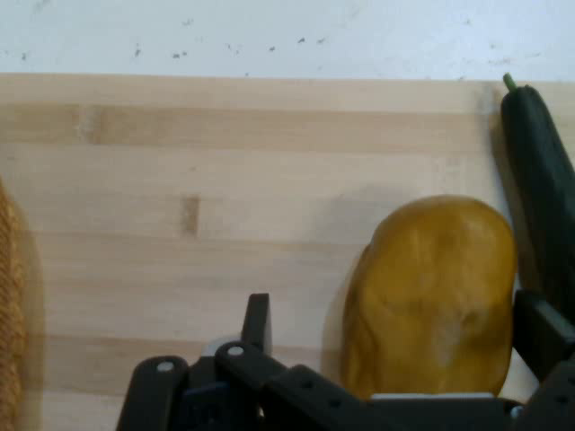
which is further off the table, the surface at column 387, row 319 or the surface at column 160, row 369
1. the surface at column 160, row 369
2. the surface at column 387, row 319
1. the surface at column 160, row 369

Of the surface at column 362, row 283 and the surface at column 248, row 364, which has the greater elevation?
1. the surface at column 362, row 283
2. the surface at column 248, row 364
2. the surface at column 248, row 364

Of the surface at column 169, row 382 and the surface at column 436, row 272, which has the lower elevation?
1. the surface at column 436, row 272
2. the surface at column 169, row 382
1. the surface at column 436, row 272

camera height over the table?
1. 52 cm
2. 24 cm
2. 24 cm

